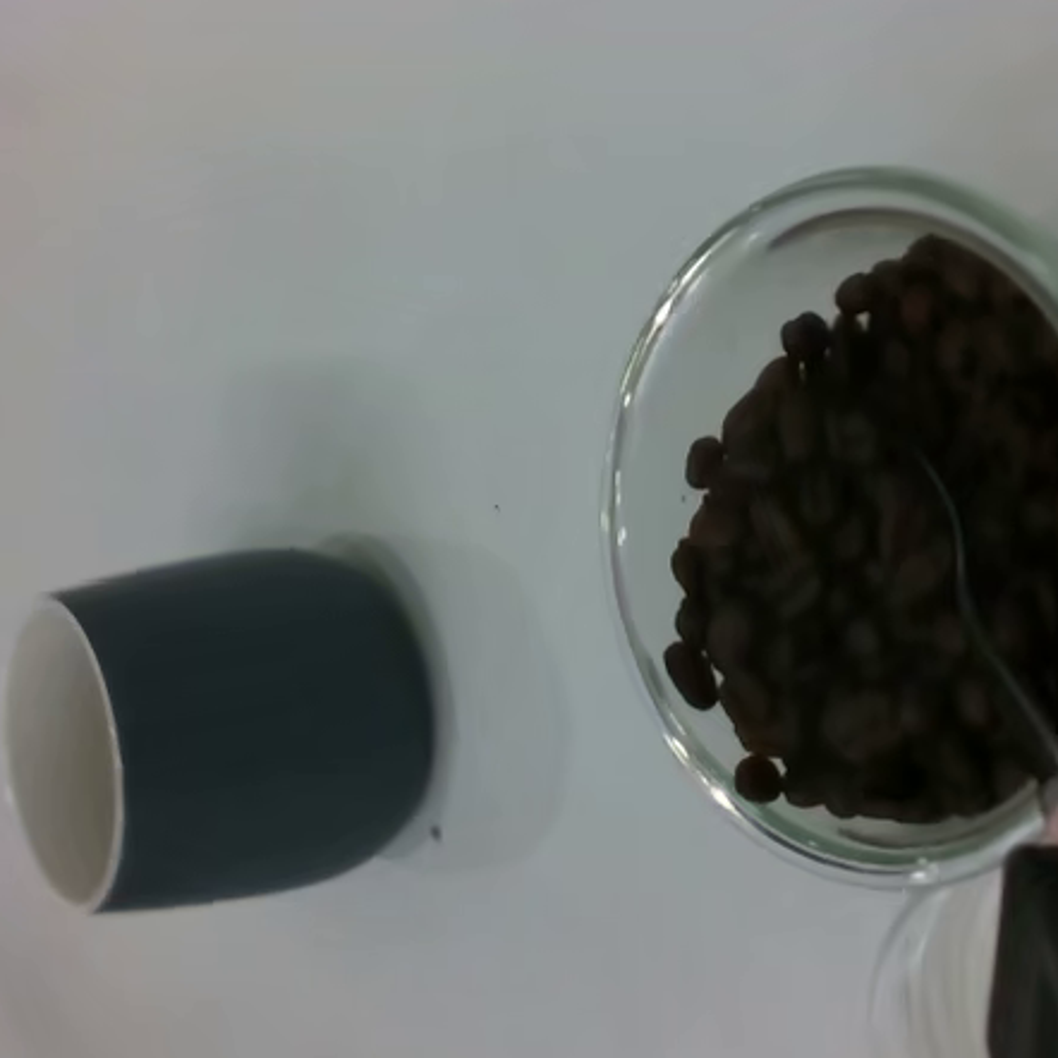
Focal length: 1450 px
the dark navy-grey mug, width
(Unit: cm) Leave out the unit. 11.2
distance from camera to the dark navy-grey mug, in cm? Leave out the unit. 35.0
